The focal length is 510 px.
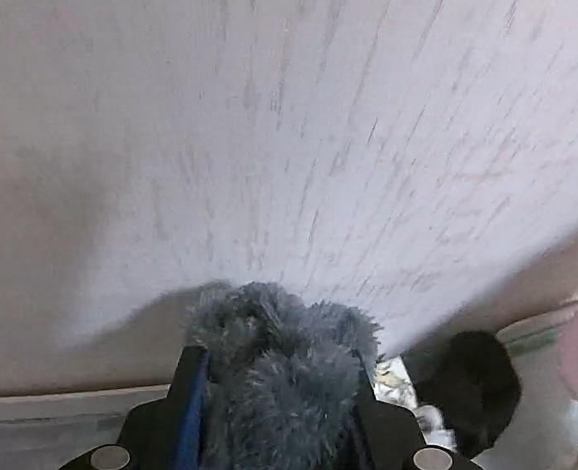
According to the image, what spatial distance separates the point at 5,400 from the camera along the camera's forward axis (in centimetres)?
19.4

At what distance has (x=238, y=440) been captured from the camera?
98 millimetres

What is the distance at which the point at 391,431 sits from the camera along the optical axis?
0.090 m

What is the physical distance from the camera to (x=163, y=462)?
0.077 metres
